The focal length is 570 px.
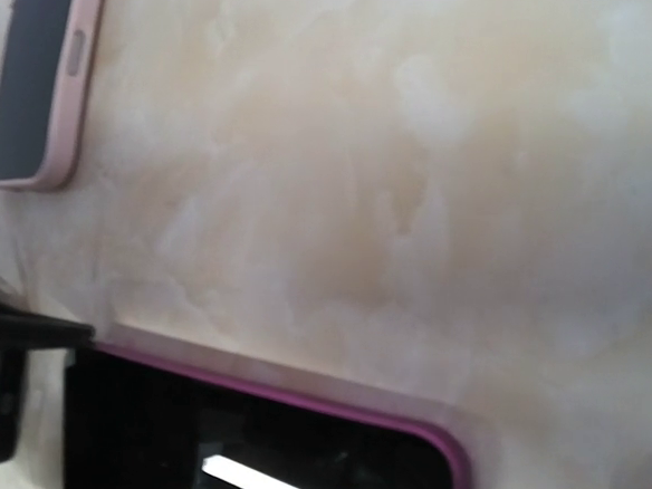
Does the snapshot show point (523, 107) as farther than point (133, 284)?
No

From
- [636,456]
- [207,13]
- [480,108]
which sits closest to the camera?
[636,456]

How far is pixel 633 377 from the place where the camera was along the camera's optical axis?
0.320 feet

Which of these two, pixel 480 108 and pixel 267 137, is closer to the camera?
pixel 480 108

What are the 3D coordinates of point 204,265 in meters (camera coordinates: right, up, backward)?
(-0.036, -0.006, -0.166)

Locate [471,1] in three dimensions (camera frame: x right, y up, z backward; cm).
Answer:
(3.3, 5.6, -12.3)

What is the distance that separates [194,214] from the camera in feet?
0.559

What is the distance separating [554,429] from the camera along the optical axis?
105mm

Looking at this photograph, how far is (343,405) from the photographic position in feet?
0.437

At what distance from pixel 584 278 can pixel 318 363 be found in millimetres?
66

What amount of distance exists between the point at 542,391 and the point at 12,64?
0.836 feet

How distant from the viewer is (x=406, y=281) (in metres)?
0.127

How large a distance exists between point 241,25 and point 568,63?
0.099 m

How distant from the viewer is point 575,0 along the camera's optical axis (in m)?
0.109

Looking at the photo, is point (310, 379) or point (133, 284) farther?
point (133, 284)

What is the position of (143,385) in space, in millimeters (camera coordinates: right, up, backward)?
(-58, -44, -172)

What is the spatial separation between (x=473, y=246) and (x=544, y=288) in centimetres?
1.8

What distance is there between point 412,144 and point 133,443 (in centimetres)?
12.5

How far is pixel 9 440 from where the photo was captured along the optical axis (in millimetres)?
232

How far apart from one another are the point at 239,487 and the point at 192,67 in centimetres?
12.8

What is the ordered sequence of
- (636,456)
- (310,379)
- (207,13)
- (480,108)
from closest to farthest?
(636,456) < (480,108) < (310,379) < (207,13)

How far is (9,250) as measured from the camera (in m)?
0.247

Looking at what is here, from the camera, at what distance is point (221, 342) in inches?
6.29
